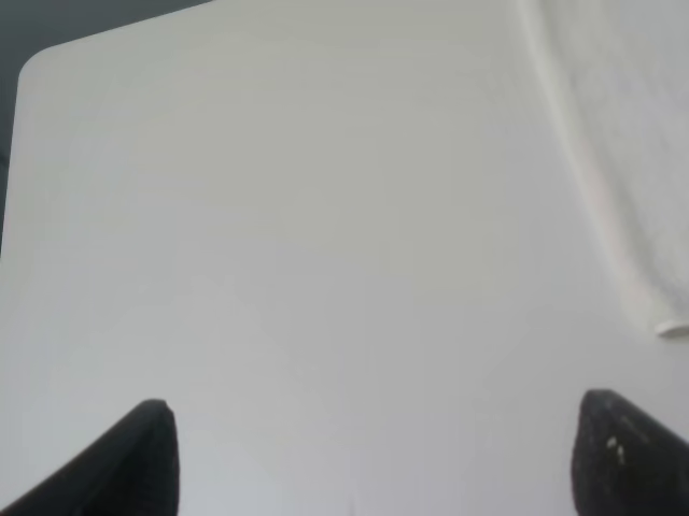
What about the towel at column 610, row 56, within 500 mm of the jaw tips?
Yes.
